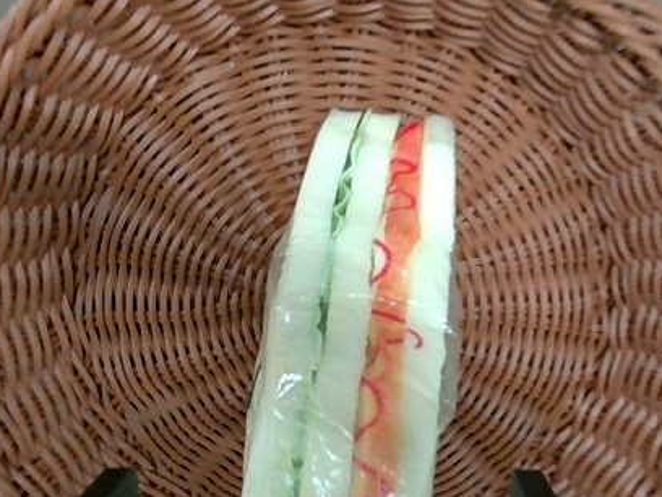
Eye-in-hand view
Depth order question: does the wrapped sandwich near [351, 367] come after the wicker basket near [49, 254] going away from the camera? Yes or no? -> No
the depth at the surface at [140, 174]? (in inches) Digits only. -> 10.2
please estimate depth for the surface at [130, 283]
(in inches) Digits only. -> 10.4
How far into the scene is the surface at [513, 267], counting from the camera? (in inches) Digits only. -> 9.8
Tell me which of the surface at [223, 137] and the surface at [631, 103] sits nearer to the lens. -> surface at [631, 103]
